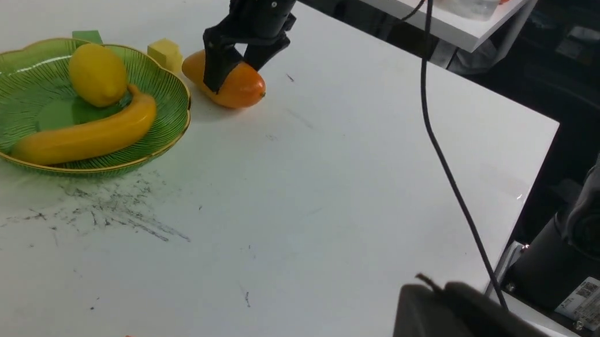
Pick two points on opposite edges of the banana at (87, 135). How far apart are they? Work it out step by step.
Actual size ≈ 14.9 cm
Endpoints: (33, 163), (155, 102)
Size in pixels = √((155 - 33)² + (163 - 102)²) = 136 px
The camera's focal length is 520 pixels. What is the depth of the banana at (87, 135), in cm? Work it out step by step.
Distance from the camera = focal length × actual size / size in pixels = 520 × 14.9 / 136 = 57.0 cm
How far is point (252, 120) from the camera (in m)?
0.681
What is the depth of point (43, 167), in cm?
51.0
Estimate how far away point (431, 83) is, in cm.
82.8
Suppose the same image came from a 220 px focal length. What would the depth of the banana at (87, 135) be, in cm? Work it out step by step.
Distance from the camera = focal length × actual size / size in pixels = 220 × 14.9 / 136 = 24.1 cm
